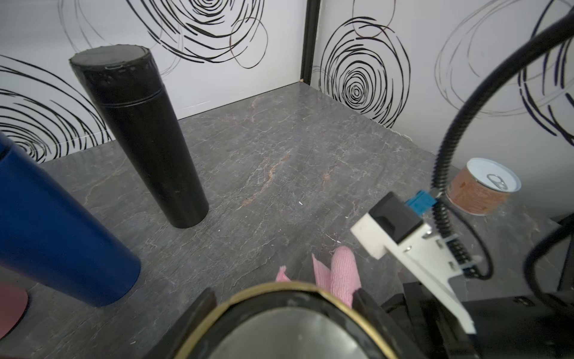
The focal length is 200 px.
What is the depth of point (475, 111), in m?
0.118
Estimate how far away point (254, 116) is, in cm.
54.7
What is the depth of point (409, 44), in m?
0.469
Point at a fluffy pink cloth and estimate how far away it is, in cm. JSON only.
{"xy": [339, 281], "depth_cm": 18.8}
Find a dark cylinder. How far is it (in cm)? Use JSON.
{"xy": [116, 71], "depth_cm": 16.7}
